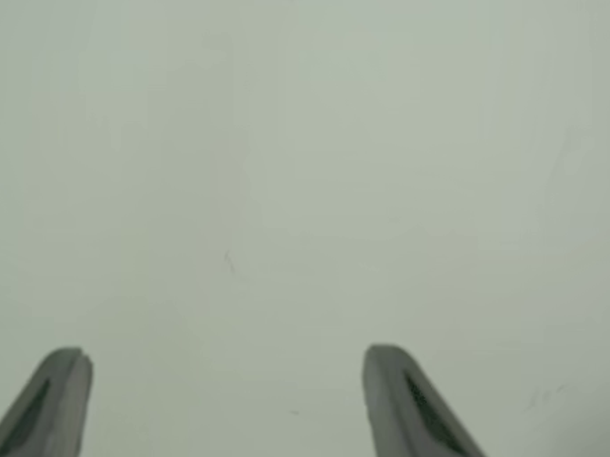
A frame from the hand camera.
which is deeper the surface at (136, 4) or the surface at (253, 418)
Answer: The surface at (253, 418).
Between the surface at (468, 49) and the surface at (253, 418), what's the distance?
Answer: Approximately 415mm.
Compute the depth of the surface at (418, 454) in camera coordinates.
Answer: Approximately 86mm.
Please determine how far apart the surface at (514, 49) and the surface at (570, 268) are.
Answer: Approximately 232mm.
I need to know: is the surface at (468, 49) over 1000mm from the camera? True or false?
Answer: False.
